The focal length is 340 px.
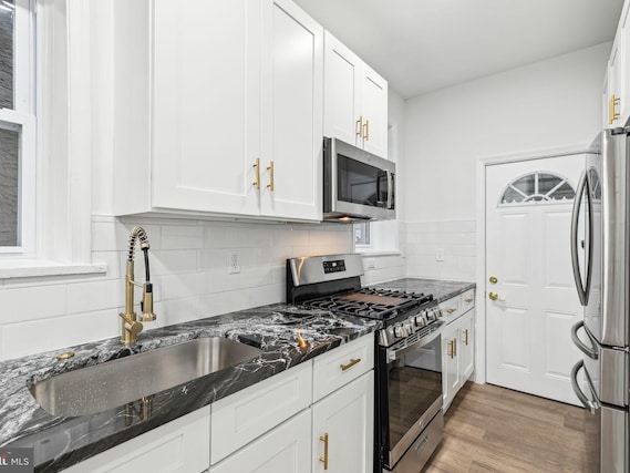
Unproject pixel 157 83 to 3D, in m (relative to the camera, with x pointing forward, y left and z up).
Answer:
(1.12, 0.52, 0.50)

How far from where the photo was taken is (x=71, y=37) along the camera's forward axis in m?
1.22

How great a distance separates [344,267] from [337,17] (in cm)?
168

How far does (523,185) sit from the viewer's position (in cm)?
295

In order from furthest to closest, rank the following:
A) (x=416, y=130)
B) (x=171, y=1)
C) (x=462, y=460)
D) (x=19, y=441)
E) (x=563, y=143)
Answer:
(x=416, y=130) → (x=563, y=143) → (x=462, y=460) → (x=171, y=1) → (x=19, y=441)

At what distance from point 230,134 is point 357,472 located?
1516mm

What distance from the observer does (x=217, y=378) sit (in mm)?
952

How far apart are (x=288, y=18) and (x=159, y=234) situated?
1.15 m

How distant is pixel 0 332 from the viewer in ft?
3.45

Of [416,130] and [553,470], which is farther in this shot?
[416,130]

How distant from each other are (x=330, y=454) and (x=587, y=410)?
1.30 meters

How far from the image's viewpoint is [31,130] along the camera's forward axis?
124 cm

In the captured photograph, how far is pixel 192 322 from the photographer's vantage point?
5.03 feet

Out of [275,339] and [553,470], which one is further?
[553,470]

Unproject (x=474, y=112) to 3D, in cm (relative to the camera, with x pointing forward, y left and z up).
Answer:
(317, -146, 114)

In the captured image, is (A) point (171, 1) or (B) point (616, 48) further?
(B) point (616, 48)

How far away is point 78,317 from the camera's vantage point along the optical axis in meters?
1.21

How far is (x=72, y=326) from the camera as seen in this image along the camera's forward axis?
1201mm

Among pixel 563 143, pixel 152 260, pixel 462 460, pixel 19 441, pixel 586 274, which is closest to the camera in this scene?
pixel 19 441

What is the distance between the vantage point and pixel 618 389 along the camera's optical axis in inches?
54.7

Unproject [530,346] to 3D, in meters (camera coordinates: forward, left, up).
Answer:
(2.89, -1.80, -0.92)

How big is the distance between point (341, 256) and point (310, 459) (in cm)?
131

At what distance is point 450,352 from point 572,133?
6.42 feet
